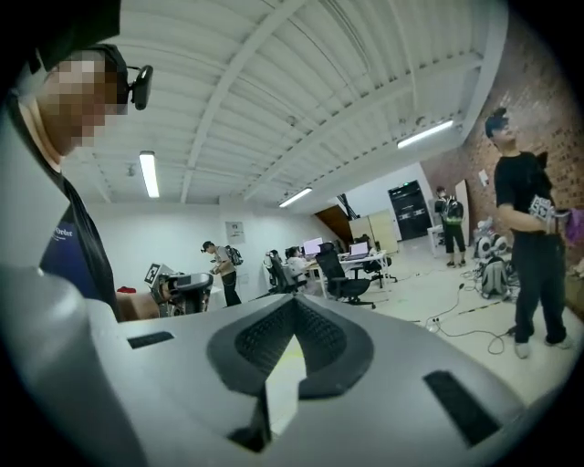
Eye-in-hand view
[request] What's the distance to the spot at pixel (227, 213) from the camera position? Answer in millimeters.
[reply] Around 3431 mm
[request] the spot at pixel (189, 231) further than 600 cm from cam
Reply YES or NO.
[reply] NO
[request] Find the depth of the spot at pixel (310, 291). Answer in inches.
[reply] Around 118.3 in
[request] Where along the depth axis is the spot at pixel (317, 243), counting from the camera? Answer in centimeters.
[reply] Around 343.2 cm
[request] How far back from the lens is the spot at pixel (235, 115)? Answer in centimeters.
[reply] Around 140.2 cm
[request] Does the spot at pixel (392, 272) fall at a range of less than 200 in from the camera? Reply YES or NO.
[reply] YES
